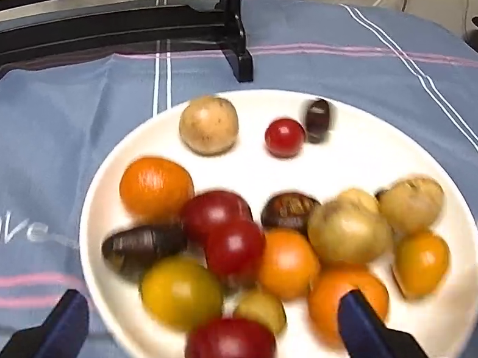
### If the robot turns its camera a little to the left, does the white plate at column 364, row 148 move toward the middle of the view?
no

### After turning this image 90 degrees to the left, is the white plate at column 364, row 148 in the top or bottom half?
top

